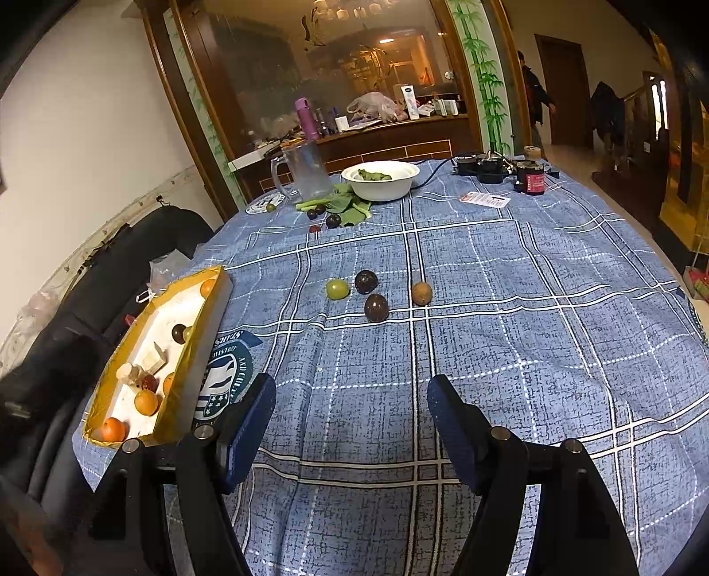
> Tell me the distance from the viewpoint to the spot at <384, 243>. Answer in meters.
~0.367 meters.
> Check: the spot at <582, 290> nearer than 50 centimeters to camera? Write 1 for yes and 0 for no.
1
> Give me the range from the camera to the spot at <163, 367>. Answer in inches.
~12.2 inches.
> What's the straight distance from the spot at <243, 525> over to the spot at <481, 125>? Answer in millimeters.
~1459 millimeters.
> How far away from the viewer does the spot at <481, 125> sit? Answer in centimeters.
~94.9 centimeters.
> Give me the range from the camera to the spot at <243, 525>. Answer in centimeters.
~14.1 centimeters.
